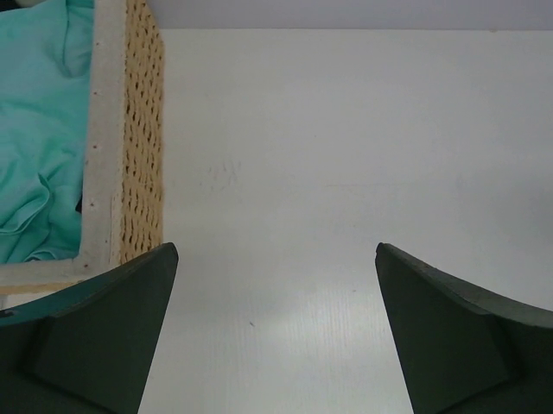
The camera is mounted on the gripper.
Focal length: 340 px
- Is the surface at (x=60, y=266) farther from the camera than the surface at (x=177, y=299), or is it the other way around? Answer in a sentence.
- Given the surface at (x=60, y=266) and the surface at (x=177, y=299), the farther one from the lens is the surface at (x=177, y=299).
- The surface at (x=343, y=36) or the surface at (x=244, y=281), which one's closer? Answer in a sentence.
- In this photo, of the surface at (x=244, y=281) and the surface at (x=343, y=36), the one closer to the camera is the surface at (x=244, y=281).
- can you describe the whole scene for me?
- the camera looks down at a pale, slightly marked surface that's mostly empty. on the left there's a container with a light frame and a woven side, with crumpled turquoise cloth inside. two dark gripper fingers reach in from the bottom corners.
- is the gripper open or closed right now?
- it's open, with a clear gap between the fingers.
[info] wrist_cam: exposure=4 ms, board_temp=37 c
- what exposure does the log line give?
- the exposure is 4 ms.
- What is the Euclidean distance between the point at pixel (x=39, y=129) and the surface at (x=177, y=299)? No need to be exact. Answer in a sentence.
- As the crow flies, the point at pixel (x=39, y=129) to the surface at (x=177, y=299) is 9 inches.
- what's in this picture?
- a mostly bare white surface seen between two dark gripper fingers, with a woven-sided container holding turquoise fabric on the left.
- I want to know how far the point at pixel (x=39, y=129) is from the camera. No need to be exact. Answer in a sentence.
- The camera sees the point at pixel (x=39, y=129) at a depth of 14 inches.
